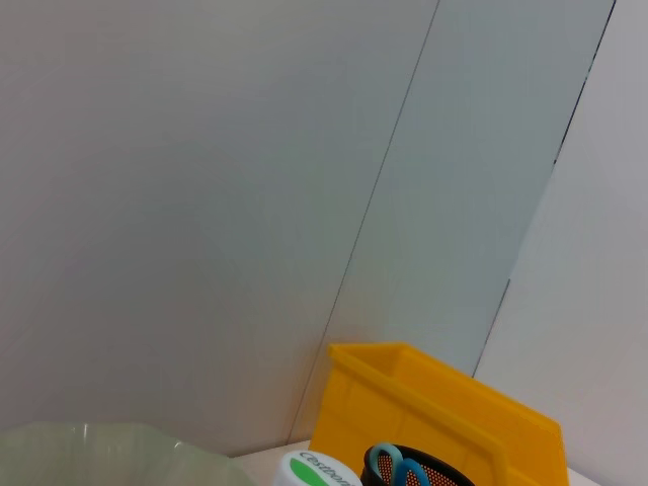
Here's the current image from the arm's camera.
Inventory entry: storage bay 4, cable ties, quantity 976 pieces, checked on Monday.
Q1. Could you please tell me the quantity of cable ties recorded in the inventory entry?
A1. The recorded quantity is 976 pieces.

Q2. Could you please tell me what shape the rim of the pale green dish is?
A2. Wavy and scalloped

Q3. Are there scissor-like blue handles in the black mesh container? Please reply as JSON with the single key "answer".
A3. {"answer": "yes"}

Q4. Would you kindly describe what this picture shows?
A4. A yellow plastic bin, a black mesh holder with blue handles in it, a white cap with green printing and a pale dish with a wavy rim sit in front of plain light-coloured panels.

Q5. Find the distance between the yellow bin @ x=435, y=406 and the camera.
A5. ~51.9 cm.

